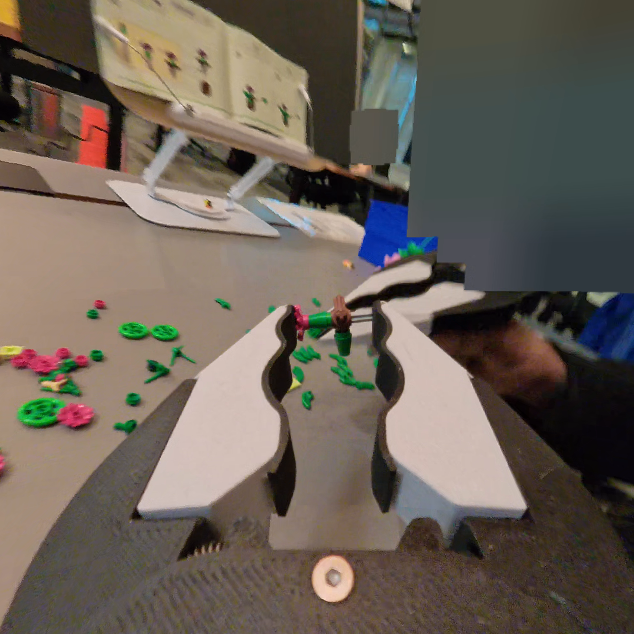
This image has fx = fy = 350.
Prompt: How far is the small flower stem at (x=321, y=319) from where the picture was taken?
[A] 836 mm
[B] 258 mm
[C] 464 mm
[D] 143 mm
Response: [D] 143 mm

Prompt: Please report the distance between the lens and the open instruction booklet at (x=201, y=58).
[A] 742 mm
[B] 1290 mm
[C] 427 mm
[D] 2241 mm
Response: [C] 427 mm

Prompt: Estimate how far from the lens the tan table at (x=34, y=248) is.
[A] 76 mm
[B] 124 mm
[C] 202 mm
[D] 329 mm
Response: [D] 329 mm

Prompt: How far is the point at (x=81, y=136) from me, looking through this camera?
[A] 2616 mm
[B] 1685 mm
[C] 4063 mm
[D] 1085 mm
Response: [A] 2616 mm

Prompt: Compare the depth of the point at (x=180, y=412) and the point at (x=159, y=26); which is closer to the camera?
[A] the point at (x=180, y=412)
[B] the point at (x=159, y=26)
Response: [A] the point at (x=180, y=412)

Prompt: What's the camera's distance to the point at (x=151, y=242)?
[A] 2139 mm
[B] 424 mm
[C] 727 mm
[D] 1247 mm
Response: [B] 424 mm

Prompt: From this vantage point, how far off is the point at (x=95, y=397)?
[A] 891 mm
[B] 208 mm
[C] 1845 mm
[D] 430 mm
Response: [B] 208 mm

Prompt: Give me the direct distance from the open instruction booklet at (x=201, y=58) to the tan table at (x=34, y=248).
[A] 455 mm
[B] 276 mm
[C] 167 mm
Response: [B] 276 mm

